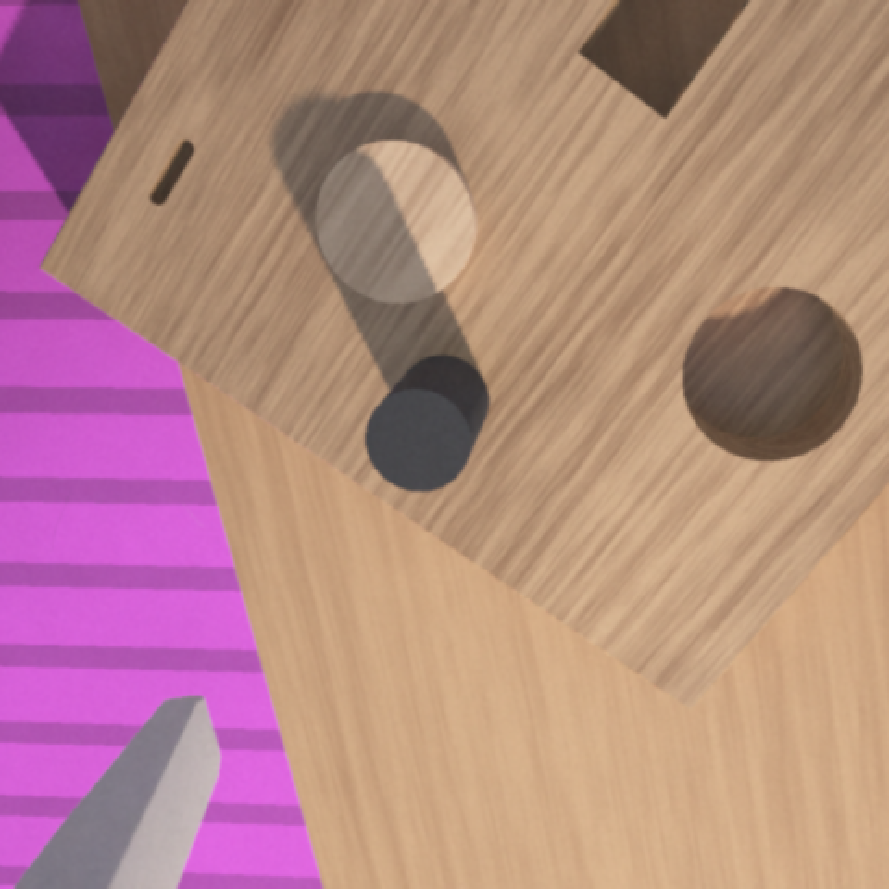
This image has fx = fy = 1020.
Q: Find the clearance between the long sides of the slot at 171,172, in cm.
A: About 0.4 cm.
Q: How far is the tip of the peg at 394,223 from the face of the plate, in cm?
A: About 0.7 cm.
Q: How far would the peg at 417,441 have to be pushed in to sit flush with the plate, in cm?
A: About 3.7 cm.
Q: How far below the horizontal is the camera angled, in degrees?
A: About 72 deg.
